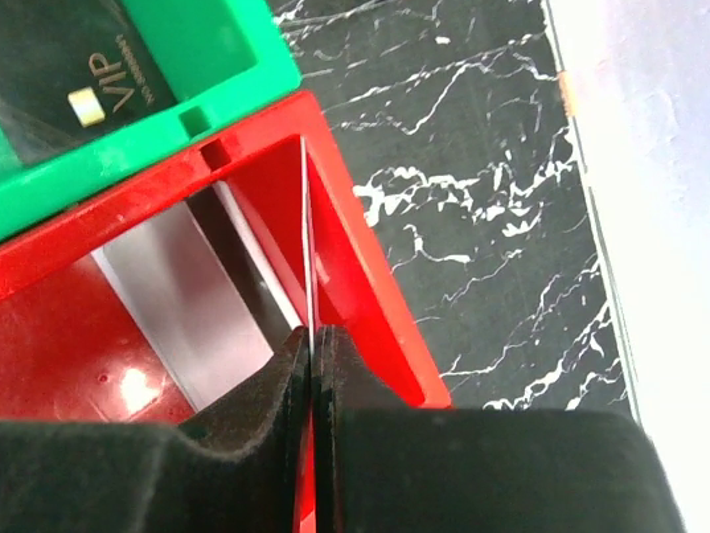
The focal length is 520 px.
How far from the camera would you say point (485, 56) is? Answer in inches. Leave out the unit.
Answer: 11.6
From where the camera stands, is point (23, 222) or point (463, 336) closer?
Answer: point (23, 222)
Depth comparison between point (90, 347) and point (660, 90): which is farther?
Answer: point (660, 90)
does point (473, 531) sit closer to the lens than point (533, 144) does
Answer: Yes.
